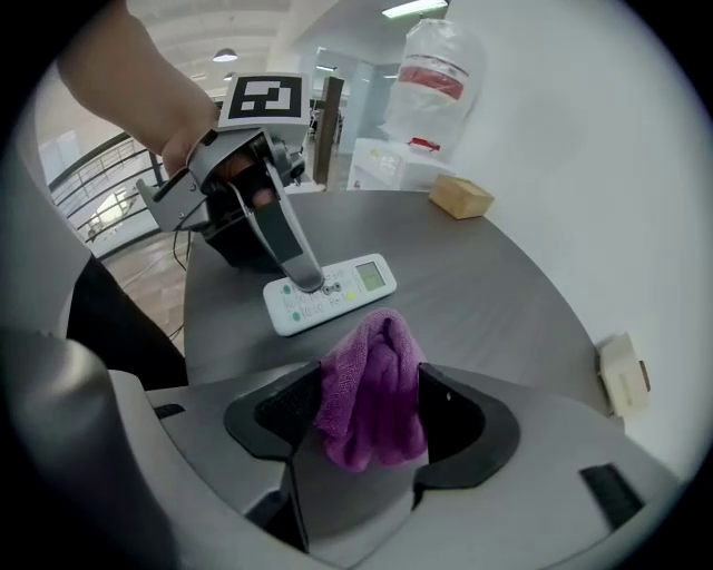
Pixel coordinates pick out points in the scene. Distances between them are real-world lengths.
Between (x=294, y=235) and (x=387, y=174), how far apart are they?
477 millimetres

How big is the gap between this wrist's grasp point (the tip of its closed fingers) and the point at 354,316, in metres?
0.07

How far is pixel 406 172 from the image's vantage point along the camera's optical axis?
42.0 cm

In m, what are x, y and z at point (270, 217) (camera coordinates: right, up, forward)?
(-0.065, 0.045, 0.106)

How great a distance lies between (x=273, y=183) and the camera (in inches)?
3.92

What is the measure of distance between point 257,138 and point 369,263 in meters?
0.15

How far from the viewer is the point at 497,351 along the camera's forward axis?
6.95 inches

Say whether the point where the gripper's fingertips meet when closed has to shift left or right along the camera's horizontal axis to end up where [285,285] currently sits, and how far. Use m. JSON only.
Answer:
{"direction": "left", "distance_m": 0.061}

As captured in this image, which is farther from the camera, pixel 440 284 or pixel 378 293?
pixel 440 284

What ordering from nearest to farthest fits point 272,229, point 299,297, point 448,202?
point 272,229, point 299,297, point 448,202

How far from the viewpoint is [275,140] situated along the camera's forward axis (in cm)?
9.9

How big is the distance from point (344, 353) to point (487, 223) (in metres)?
0.62

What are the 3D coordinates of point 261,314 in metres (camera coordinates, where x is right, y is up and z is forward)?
(-0.099, -0.033, 0.149)

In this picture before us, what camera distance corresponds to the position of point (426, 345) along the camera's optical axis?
16.5cm

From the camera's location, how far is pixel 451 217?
1.330 ft

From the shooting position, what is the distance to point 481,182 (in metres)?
0.47

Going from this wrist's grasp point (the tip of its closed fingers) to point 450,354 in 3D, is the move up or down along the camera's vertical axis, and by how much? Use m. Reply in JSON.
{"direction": "down", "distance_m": 0.027}

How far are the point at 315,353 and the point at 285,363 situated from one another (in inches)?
1.07

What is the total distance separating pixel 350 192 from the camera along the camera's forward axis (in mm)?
360

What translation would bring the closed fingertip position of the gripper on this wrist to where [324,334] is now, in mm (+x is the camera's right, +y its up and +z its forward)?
(-28, 3, 45)

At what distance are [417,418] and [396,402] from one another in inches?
0.60

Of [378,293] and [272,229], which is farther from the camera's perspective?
[378,293]

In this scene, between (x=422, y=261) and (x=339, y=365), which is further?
(x=422, y=261)

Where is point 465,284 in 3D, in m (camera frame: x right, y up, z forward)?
(0.164, -0.005, 0.243)

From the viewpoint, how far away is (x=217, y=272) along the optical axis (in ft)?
0.54

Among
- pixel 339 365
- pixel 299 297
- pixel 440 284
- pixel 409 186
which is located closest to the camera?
pixel 339 365

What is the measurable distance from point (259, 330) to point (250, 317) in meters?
0.02
